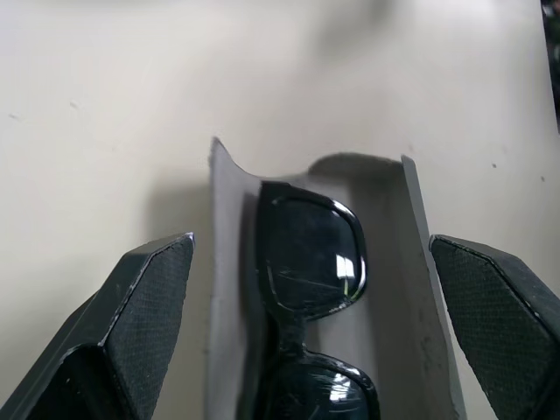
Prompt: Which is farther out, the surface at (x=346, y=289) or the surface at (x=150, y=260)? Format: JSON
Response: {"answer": "surface at (x=346, y=289)"}

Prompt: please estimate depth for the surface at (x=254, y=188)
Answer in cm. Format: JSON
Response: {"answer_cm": 14}

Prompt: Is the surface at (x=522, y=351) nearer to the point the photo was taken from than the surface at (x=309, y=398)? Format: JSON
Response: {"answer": true}

